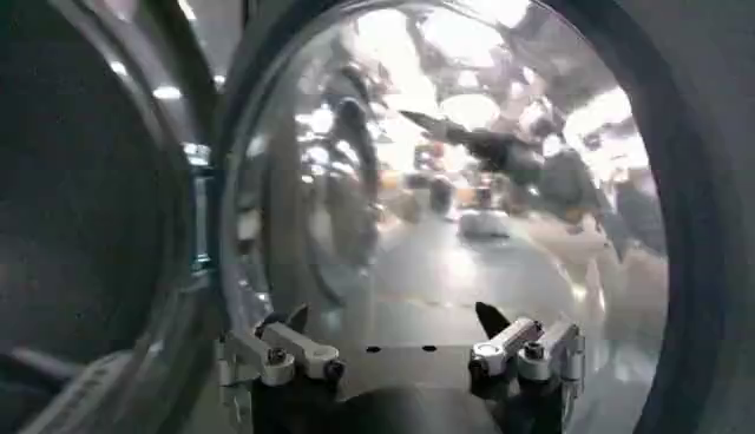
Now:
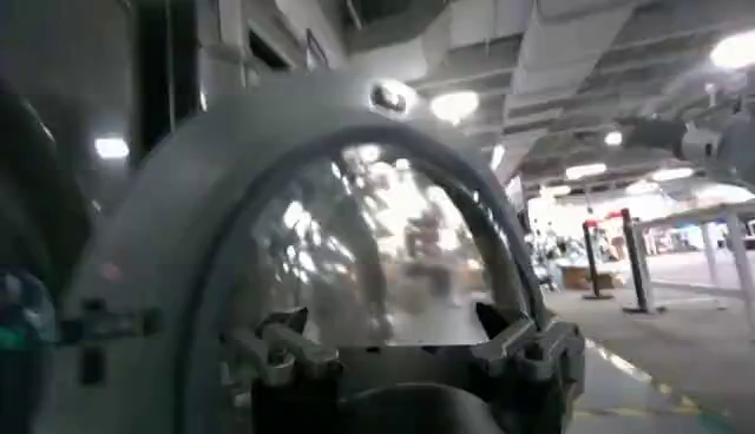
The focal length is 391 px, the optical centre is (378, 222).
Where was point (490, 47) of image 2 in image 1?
out of view
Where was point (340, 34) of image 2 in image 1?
out of view
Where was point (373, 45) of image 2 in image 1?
out of view
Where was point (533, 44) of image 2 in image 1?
out of view
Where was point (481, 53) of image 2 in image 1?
out of view
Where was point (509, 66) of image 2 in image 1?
out of view
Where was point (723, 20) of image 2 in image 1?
out of view
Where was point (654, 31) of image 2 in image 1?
out of view
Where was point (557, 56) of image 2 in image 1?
out of view
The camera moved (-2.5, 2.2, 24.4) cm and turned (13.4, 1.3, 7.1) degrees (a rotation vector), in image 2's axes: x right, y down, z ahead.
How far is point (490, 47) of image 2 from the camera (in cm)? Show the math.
Match in image 1: out of view, so can't triangulate
Depth by eye ≈ 624.5 cm
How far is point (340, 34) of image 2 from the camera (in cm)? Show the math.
Match in image 1: out of view, so can't triangulate
Depth by eye ≈ 489.3 cm
